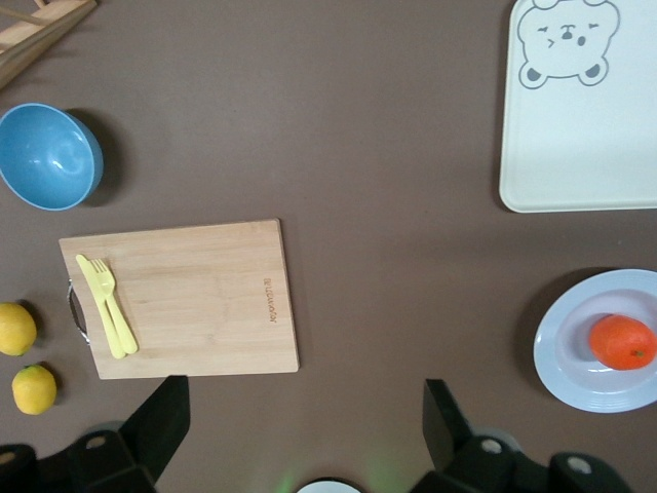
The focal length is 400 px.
need distance the spot at (x=292, y=470) to the spot at (x=232, y=363)
(Unit: millimetres) Return JSON.
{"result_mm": 231}
If I'm looking through this camera, how far away is the spot at (x=232, y=363) (millimetres)? Return JSON.
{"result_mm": 615}
Which has more distance from the camera: the spot at (x=292, y=470) or the spot at (x=578, y=260)? Return JSON.
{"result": "spot at (x=292, y=470)"}
What distance separates the spot at (x=161, y=356) from the spot at (x=578, y=260) (millimetres)? Return JSON.
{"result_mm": 633}
Looking at this photo, what's the depth of the spot at (x=517, y=391) (millimetres)? Return JSON.
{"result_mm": 612}
how much further back is the spot at (x=161, y=356) compared to the spot at (x=309, y=40)
(Unit: millimetres) Return JSON.
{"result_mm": 124}
How far away from the viewer does the spot at (x=422, y=199) sit (millimetres)? Return JSON.
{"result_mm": 541}
